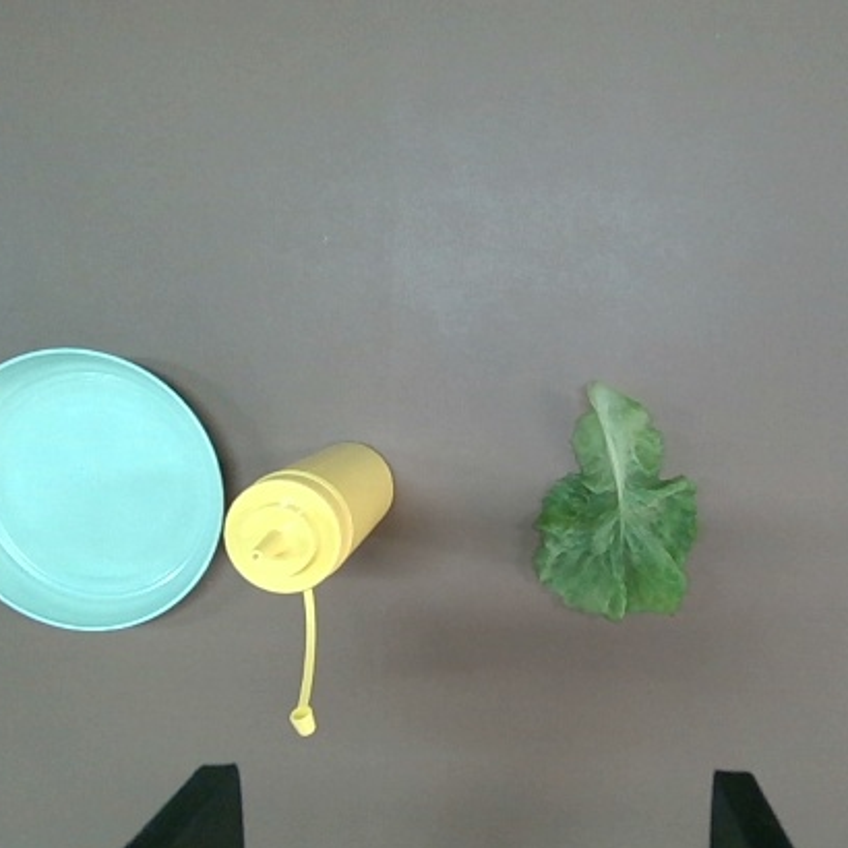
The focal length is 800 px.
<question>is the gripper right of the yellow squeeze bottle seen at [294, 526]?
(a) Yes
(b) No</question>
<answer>a</answer>
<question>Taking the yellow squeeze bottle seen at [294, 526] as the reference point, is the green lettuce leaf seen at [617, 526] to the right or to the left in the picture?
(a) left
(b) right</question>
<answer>b</answer>
